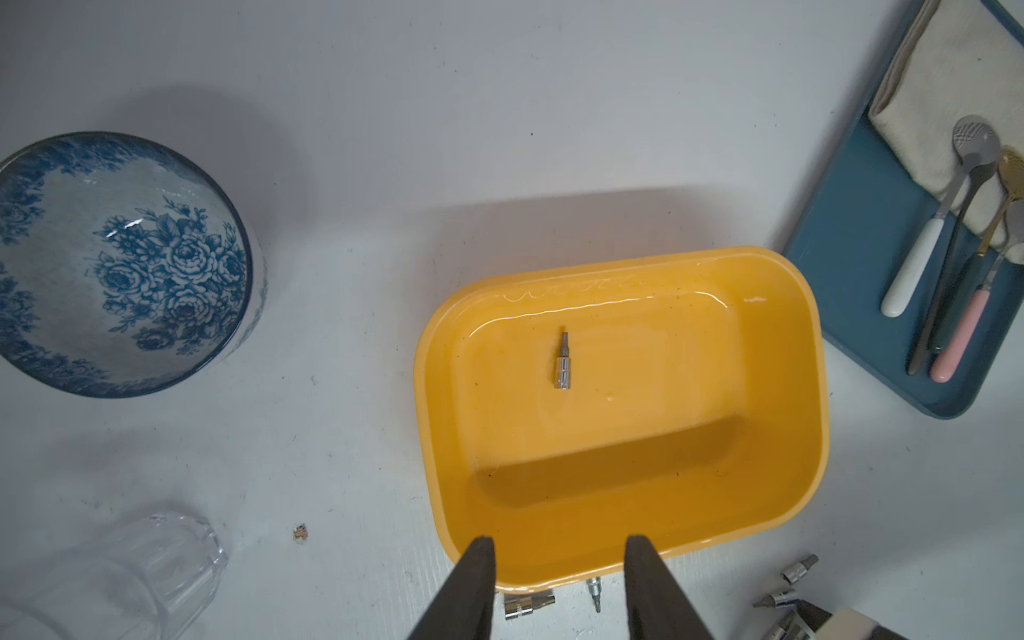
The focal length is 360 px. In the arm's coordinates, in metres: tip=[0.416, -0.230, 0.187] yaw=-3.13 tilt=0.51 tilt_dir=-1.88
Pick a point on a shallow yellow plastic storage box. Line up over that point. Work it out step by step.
Shallow yellow plastic storage box: pixel (677, 449)
Spot straight below the gripper: (486, 409)
Error right in the image ≈ 0.147 m
Error up in the image ≈ -0.034 m
Image right, in the arm's axes = (cos(yaw), sin(yaw)) = (cos(-3.13), sin(-3.13)) = (-1.000, -0.012)
Image up, in the arm's axes = (-sin(yaw), cos(yaw)) = (0.012, -1.000)
Move = error right * image right + error up * image up = 0.147 * (-1.000, -0.012) + (-0.034) * (0.012, -1.000) = (-0.147, 0.032) m
Target = tip + move = (0.416, -0.230) + (-0.147, 0.032) = (0.269, -0.198) m
Length of the move = sqrt((-0.147)^2 + 0.032^2) = 0.150 m
Lined up to begin with (within 0.02 m)? 0.150 >= 0.02, so no
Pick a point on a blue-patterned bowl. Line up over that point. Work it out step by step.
Blue-patterned bowl: pixel (133, 274)
Spot straight below the gripper: (486, 409)
Error right in the image ≈ -0.203 m
Error up in the image ≈ 0.083 m
Image right, in the arm's axes = (cos(yaw), sin(yaw)) = (cos(-3.13), sin(-3.13)) = (-1.000, -0.012)
Image up, in the arm's axes = (-sin(yaw), cos(yaw)) = (0.012, -1.000)
Move = error right * image right + error up * image up = -0.203 * (-1.000, -0.012) + 0.083 * (0.012, -1.000) = (0.204, -0.081) m
Target = tip + move = (0.416, -0.230) + (0.204, -0.081) = (0.620, -0.311) m
Length of the move = sqrt(0.204^2 + (-0.081)^2) = 0.219 m
Lined up to begin with (within 0.02 m)? 0.219 >= 0.02, so no
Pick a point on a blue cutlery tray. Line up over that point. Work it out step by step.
Blue cutlery tray: pixel (869, 209)
Spot straight below the gripper: (486, 409)
Error right in the image ≈ 0.329 m
Error up in the image ≈ 0.150 m
Image right, in the arm's axes = (cos(yaw), sin(yaw)) = (cos(-3.13), sin(-3.13)) = (-1.000, -0.012)
Image up, in the arm's axes = (-sin(yaw), cos(yaw)) = (0.012, -1.000)
Move = error right * image right + error up * image up = 0.329 * (-1.000, -0.012) + 0.150 * (0.012, -1.000) = (-0.327, -0.154) m
Target = tip + move = (0.416, -0.230) + (-0.327, -0.154) = (0.089, -0.384) m
Length of the move = sqrt((-0.327)^2 + (-0.154)^2) = 0.361 m
Lined up to begin with (within 0.02 m)? 0.361 >= 0.02, so no
